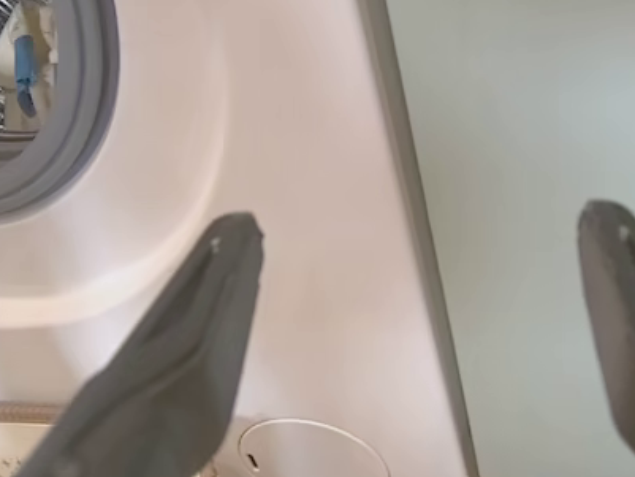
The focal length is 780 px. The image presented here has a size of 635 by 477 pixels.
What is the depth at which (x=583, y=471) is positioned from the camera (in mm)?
514

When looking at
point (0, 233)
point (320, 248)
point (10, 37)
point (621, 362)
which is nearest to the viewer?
point (621, 362)

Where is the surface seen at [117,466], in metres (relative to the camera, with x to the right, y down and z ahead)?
(-0.018, 0.021, 0.077)

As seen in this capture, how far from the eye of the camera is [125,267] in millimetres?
518

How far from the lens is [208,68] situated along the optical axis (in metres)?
0.395

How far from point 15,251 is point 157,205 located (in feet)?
0.414

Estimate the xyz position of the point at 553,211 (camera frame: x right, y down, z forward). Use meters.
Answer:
(0.120, -0.012, 0.381)

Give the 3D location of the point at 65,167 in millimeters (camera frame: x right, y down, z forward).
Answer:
(-145, -43, 476)

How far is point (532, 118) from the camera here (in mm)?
348

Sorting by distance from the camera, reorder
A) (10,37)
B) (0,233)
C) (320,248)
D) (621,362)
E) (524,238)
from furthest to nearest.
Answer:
(10,37)
(0,233)
(320,248)
(524,238)
(621,362)

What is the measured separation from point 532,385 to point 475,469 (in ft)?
0.373

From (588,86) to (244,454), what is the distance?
1.276ft

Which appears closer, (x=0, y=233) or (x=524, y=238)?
(x=524, y=238)

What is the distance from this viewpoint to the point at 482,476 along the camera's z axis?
54.1 centimetres

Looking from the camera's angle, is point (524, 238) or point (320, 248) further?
point (320, 248)

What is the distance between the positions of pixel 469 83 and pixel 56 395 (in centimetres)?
40.9

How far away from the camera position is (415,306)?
0.452 m

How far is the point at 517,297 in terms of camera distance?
42.6 cm

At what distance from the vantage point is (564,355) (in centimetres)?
44.8

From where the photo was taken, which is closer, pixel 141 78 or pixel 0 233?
pixel 141 78

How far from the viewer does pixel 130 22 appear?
397mm

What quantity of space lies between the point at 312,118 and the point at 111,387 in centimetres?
30.9

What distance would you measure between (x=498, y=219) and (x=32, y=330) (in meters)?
0.337
